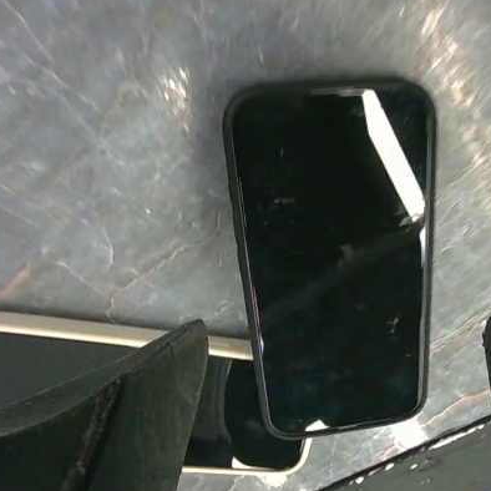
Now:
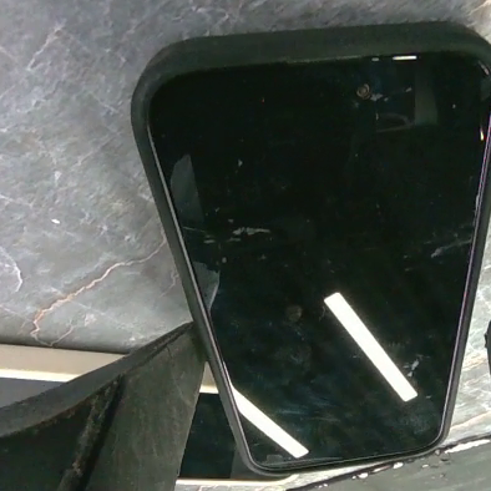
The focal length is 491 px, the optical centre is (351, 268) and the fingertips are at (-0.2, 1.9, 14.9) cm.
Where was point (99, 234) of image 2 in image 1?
[175, 222]
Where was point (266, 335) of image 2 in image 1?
[290, 290]
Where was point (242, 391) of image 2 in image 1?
[268, 346]
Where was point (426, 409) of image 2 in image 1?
[407, 369]
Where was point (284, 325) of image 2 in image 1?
[302, 279]
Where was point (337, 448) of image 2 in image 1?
[338, 410]
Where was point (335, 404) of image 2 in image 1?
[337, 359]
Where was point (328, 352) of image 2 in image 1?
[333, 304]
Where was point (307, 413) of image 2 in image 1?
[315, 368]
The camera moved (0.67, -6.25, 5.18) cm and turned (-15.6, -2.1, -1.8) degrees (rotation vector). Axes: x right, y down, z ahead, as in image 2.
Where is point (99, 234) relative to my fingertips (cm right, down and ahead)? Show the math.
Match in image 1: (175, 222)
Lens distortion: small
With the camera's turn undone = (175, 222) rotated by (15.6, 2.1, 1.8) degrees = (188, 76)
Parallax in y = 76 - 234 = -158 px
Pixels from centre = 76 - 268 = -192 px
Depth = (focal length * move down - pixels from centre * move ahead) / parallax = (491 * (-6.25) - (-192) * 5.18) / (-158) = (-3068.75 - (-994.56)) / (-158) = -2074.19 / (-158) = 13.1 cm
Right of the camera = (x - centre x) * depth / focal length = (99 - 351) * 13.1 / 491 = -6.7 cm
Down from the camera = (y - centre y) * depth / focal length = (234 - 268) * 13.1 / 491 = -0.9 cm
From the fingertips = (right, down, depth) - fingertips = (-6.7, -0.9, 13.1) - (-0.2, 1.9, 14.9) = (-6.5, -2.8, -1.8) cm
Between the fingers? no
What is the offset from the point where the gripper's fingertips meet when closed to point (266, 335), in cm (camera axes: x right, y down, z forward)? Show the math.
Match in image 1: (290, 290)
Lens distortion: small
With the camera's turn undone = (290, 290) rotated by (15.6, 2.1, 1.8) degrees = (308, 153)
Parallax in y = 153 - 335 = -182 px
Pixels from centre = 153 - 268 = -115 px
Depth = (focal length * move down - pixels from centre * move ahead) / parallax = (491 * (-6.25) - (-115) * 5.18) / (-182) = (-3068.75 - (-595.7)) / (-182) = -2473.05 / (-182) = 13.6 cm
Right of the camera = (x - centre x) * depth / focal length = (266 - 351) * 13.6 / 491 = -2.4 cm
Down from the camera = (y - centre y) * depth / focal length = (335 - 268) * 13.6 / 491 = 1.9 cm
From the fingertips = (right, down, depth) - fingertips = (-2.4, 1.9, 13.6) - (-0.2, 1.9, 14.9) = (-2.2, 0.0, -1.3) cm
Between the fingers? maybe
